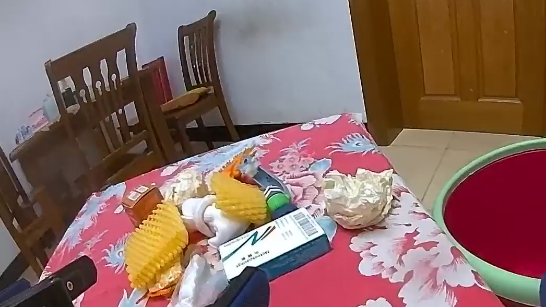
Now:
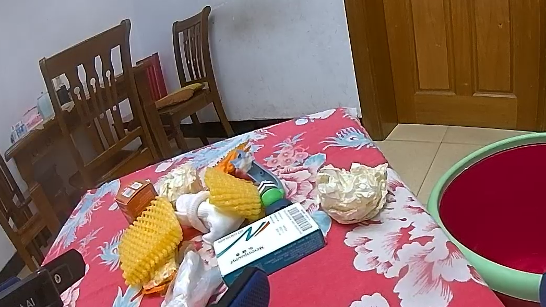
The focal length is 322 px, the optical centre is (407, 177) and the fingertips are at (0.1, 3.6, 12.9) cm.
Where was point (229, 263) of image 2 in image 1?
[235, 267]
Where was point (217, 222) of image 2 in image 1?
[223, 227]
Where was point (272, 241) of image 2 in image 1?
[277, 246]
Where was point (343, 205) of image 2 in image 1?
[349, 211]
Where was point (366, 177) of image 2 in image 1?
[371, 183]
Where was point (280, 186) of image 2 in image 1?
[286, 191]
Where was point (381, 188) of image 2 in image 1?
[386, 193]
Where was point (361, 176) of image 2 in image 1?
[367, 181]
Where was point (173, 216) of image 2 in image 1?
[179, 220]
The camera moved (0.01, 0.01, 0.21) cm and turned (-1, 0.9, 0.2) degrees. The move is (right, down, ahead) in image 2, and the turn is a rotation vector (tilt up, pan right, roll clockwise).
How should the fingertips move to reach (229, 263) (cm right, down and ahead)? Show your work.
Same point in image 1: (235, 267)
Lens distortion: too large to triangulate
Depth by eye ≈ 21.5 cm
Right of the camera ≈ -13.7 cm
Down from the camera ≈ 6.6 cm
From the fingertips = (right, down, depth) − fingertips = (-13.7, 6.6, 21.5) − (0.1, 3.6, 12.9) = (-13.8, 3.0, 8.6) cm
Between the fingers? no
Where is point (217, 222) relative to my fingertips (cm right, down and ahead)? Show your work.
Same point in image 1: (223, 227)
Lens distortion: too large to triangulate
Depth by eye ≈ 24.7 cm
Right of the camera ≈ -16.8 cm
Down from the camera ≈ 4.0 cm
From the fingertips = (right, down, depth) − fingertips = (-16.8, 4.0, 24.7) − (0.1, 3.6, 12.9) = (-16.9, 0.4, 11.8) cm
Between the fingers? no
